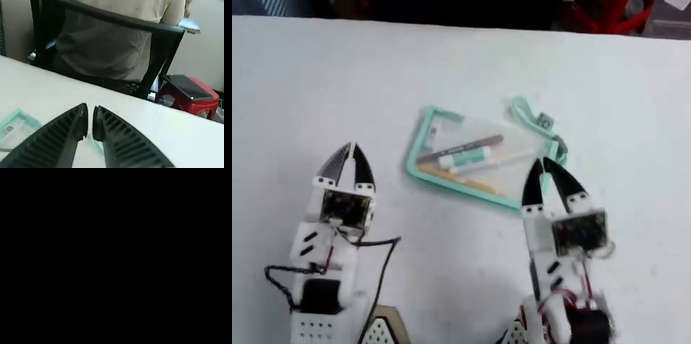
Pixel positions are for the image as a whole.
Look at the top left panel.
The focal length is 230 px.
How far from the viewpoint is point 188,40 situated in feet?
7.372

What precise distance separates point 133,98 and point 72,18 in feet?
1.298

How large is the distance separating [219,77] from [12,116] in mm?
2268

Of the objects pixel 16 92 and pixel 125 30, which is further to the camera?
pixel 125 30

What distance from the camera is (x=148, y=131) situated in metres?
0.455

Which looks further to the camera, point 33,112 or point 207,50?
point 207,50

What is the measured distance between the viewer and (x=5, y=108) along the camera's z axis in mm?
413

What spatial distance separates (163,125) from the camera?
483mm

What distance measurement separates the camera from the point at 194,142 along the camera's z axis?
46.4cm

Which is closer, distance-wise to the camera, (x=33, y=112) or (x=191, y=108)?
(x=33, y=112)

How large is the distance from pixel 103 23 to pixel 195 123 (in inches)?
16.54

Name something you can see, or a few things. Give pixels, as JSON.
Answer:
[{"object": "red stool", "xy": [186, 99]}, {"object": "black mesh chair", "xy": [100, 49]}]

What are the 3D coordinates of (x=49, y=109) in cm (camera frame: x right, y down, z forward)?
(-12.1, 5.0, 43.9)

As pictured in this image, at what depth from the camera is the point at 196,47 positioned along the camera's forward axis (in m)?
2.257

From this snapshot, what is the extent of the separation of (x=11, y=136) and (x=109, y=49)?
0.505 metres

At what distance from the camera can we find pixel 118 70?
848 millimetres

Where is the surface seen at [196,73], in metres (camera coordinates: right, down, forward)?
(0.847, -0.109, 2.381)

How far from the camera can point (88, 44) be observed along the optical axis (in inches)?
31.66
